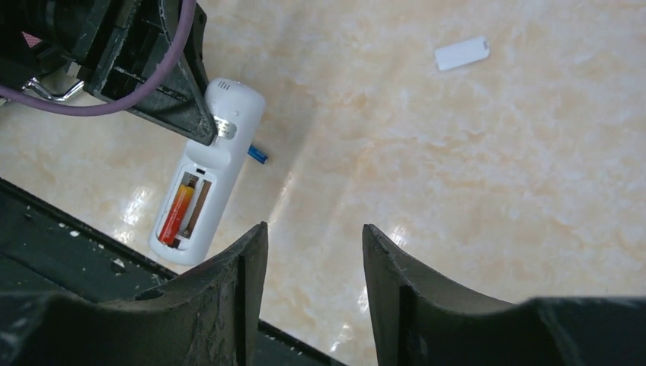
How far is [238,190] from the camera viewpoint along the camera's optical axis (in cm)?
38.3

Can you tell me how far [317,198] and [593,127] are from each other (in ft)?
1.105

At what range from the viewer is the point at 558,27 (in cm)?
39.0

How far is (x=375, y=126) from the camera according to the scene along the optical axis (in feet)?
1.265

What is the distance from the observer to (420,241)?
0.379 meters

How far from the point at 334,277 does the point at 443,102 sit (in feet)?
0.790

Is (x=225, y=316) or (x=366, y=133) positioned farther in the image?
(x=366, y=133)

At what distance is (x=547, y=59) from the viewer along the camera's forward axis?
1.273ft

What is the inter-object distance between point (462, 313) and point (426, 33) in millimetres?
411

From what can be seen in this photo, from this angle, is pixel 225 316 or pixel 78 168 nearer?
pixel 225 316

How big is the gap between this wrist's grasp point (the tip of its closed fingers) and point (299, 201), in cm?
23.4

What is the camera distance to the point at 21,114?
0.388m

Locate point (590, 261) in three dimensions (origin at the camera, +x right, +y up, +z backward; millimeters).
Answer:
(310, -88, -377)

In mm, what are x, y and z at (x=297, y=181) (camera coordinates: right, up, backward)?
(-30, 4, -383)

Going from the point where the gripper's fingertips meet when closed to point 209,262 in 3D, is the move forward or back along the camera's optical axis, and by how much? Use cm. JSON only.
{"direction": "back", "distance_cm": 4.9}

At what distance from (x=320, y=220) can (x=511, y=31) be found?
0.321 m

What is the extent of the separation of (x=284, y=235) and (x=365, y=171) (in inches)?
4.67

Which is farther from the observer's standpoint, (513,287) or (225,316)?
(513,287)

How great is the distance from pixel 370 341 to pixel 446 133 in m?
0.255

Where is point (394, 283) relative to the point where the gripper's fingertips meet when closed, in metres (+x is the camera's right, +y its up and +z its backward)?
(0.023, -0.005, 0.063)

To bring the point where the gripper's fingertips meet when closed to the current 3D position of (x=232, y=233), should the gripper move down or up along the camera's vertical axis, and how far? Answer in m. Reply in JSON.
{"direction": "down", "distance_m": 0.036}

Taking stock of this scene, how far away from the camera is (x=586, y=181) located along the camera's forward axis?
15.01 inches

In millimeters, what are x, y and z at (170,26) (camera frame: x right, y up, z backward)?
(-105, 109, -223)

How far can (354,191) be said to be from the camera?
0.382m

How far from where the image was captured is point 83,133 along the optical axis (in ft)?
1.270
